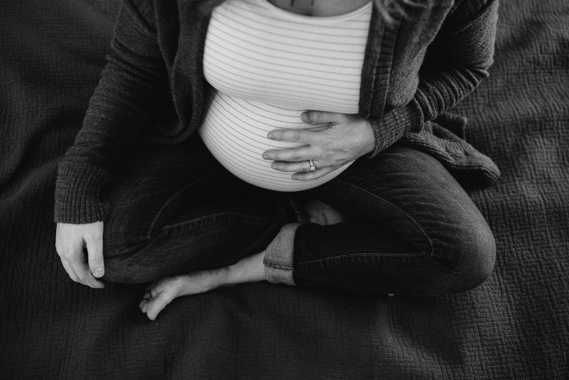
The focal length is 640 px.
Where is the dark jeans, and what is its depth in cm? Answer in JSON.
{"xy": [249, 217], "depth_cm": 108.5}
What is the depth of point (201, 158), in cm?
105.8
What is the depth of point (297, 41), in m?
0.852
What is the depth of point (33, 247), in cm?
104.7
